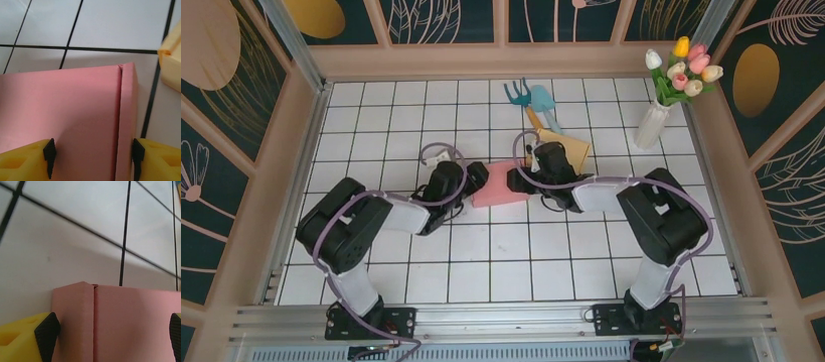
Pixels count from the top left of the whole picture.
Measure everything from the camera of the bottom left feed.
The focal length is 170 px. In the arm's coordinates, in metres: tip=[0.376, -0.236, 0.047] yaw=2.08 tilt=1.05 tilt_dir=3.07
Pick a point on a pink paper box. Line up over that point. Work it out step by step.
Pink paper box: at (147, 322)
Where the gripper would land: (113, 320)
Offset right in the image: about 0.027 m
Offset up in the image: about -0.001 m
Image right, in the arm's axes = (cos(yaw), sin(yaw)) = (cos(2.08), sin(2.08)) = (-0.487, 0.873)
Image up, in the arm's axes = (-sin(yaw), cos(yaw)) = (-0.873, -0.487)
Move = offset right * image right + offset up * image up = 0.027 * (-0.487, 0.873) + (-0.001) * (-0.873, -0.487) = (-0.012, 0.024) m
Target = tip + move = (0.376, -0.236) + (-0.012, 0.024) = (0.364, -0.212) m
Distance to move = sqrt((-0.012)^2 + 0.024^2) = 0.027 m
Lined up before moving (within 0.02 m)? 0.027 >= 0.02, so no
